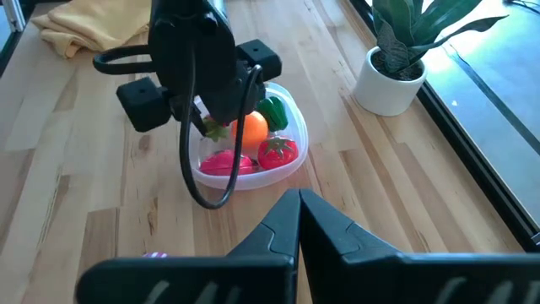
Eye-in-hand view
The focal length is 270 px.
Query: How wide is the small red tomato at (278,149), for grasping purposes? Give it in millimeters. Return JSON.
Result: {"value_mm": 58}
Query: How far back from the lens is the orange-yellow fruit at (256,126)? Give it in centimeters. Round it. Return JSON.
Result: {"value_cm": 37}
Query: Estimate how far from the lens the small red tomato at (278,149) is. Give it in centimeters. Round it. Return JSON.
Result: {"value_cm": 38}
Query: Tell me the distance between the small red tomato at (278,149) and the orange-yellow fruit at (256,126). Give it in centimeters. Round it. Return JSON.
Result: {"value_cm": 4}
